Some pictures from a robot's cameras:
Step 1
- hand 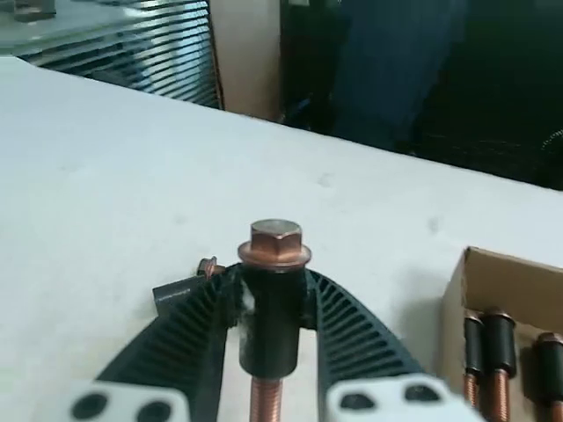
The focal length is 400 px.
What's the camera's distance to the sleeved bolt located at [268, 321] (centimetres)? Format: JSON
{"value_cm": 11.3}

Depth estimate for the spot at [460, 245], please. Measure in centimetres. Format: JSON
{"value_cm": 35.2}

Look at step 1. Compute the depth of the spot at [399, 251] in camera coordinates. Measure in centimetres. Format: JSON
{"value_cm": 33.9}

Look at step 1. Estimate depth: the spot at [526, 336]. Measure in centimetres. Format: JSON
{"value_cm": 25.5}

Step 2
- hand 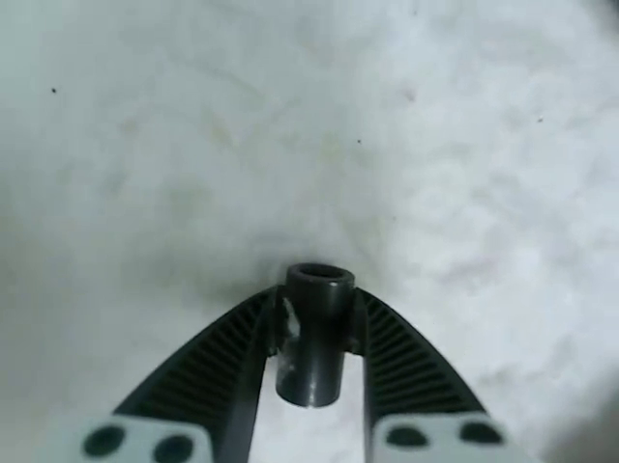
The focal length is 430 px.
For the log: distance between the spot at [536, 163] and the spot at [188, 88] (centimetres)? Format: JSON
{"value_cm": 9.3}

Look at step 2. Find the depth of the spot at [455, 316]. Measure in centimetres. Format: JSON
{"value_cm": 12.4}

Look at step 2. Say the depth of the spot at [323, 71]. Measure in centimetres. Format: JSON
{"value_cm": 10.9}

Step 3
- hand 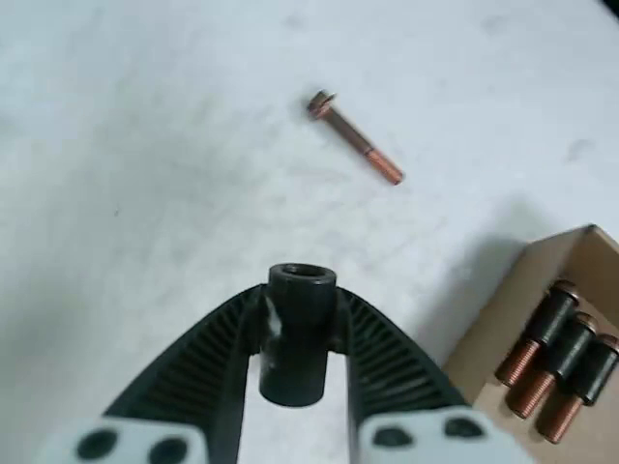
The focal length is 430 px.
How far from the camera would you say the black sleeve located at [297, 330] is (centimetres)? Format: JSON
{"value_cm": 12.2}

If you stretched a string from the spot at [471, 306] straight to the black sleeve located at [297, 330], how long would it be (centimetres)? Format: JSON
{"value_cm": 16.3}

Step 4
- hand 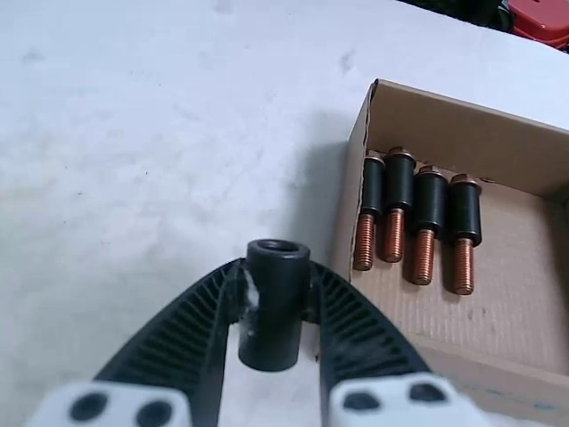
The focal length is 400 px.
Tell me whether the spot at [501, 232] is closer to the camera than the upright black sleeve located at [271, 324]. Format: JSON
{"value": false}

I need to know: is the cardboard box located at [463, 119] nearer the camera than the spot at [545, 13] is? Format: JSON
{"value": true}

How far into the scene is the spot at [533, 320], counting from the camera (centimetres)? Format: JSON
{"value_cm": 20.9}

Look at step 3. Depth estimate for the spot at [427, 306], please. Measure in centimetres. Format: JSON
{"value_cm": 24.9}

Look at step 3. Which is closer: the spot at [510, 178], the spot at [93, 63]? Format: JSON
{"value": "spot at [93, 63]"}

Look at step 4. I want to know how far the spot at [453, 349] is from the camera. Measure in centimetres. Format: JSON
{"value_cm": 15.1}

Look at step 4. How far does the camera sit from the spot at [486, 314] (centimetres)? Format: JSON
{"value_cm": 20.7}

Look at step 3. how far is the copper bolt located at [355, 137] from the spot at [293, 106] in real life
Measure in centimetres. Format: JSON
{"value_cm": 4.2}

